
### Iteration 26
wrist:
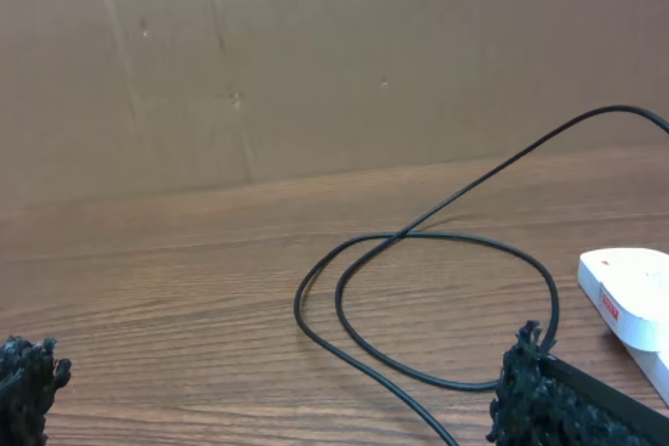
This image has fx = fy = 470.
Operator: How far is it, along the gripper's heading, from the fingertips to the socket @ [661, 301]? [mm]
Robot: 141 millimeters

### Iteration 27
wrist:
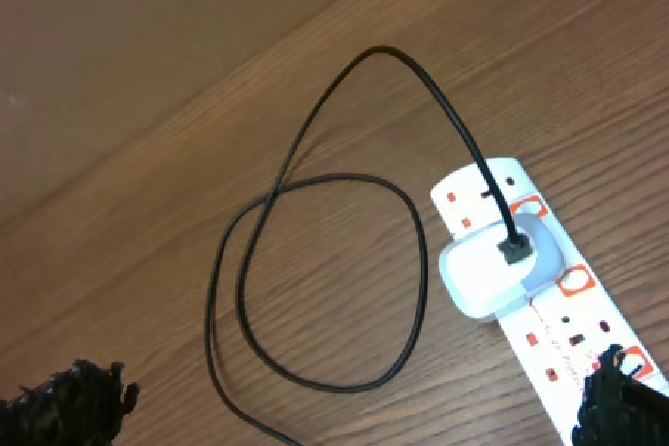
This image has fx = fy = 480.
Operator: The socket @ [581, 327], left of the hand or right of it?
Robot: right

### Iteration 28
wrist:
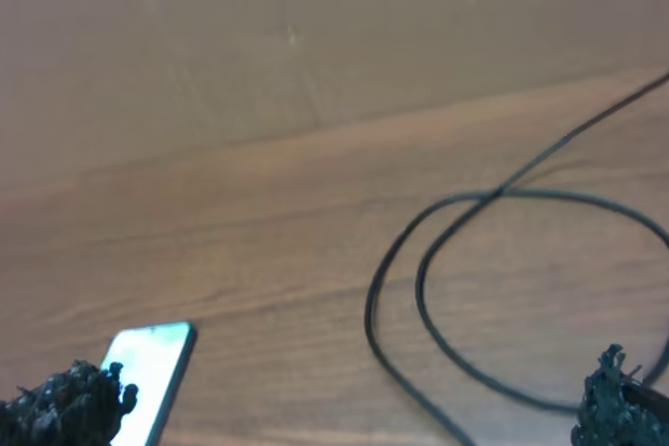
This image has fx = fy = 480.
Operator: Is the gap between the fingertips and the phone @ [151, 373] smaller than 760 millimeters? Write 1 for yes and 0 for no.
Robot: 1
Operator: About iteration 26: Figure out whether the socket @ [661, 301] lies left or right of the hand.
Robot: right
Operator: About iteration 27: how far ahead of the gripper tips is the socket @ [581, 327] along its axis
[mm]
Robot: 158 millimeters
